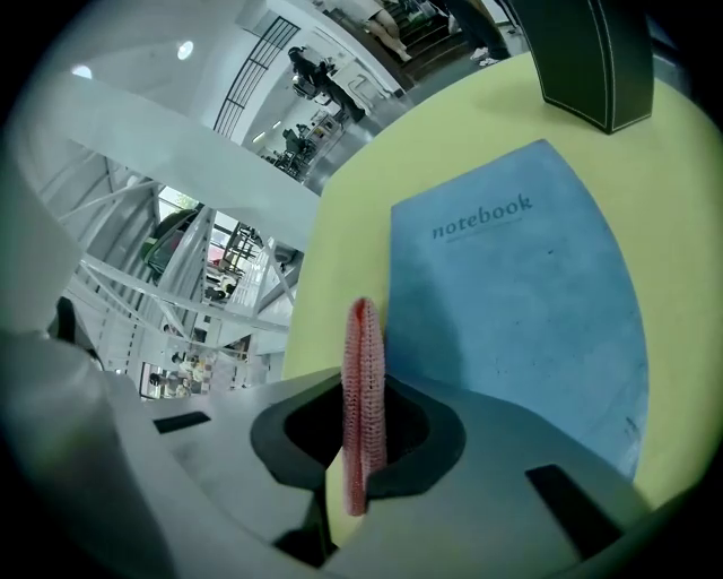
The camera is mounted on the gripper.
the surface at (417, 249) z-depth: 12.6 centimeters
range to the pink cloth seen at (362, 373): 8.1 centimeters
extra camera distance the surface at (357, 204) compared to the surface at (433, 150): 7.3 centimeters
